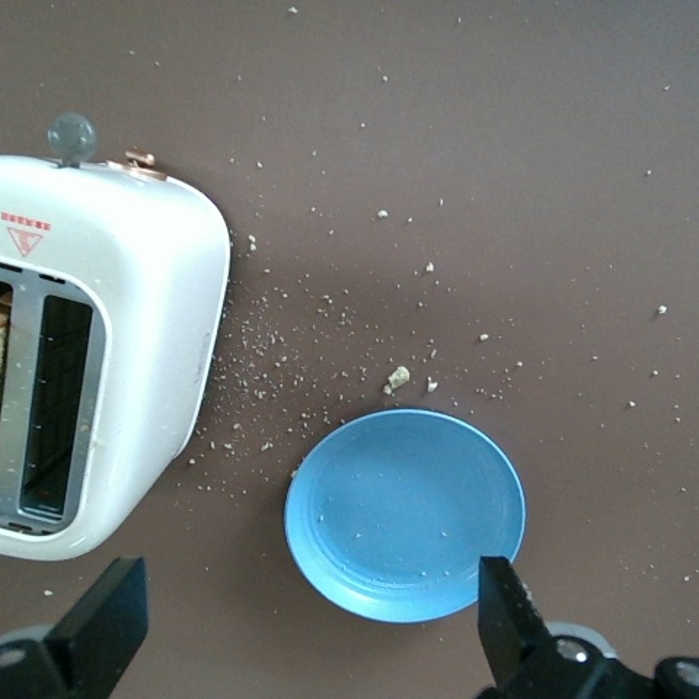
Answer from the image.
- To widen the gripper's gap from the blue plate @ [405, 495], is a move to the left or to the right needed?
- Left.
- With the toaster as the reference, is the blue plate @ [405, 495] to its left or right in the image?
- Right.
- Against the toaster, is the blue plate @ [405, 495] down or up in the picture?
- Down.
- Does the toaster lie closer to the camera than the blue plate @ [405, 495], or farther from it?
- Closer.
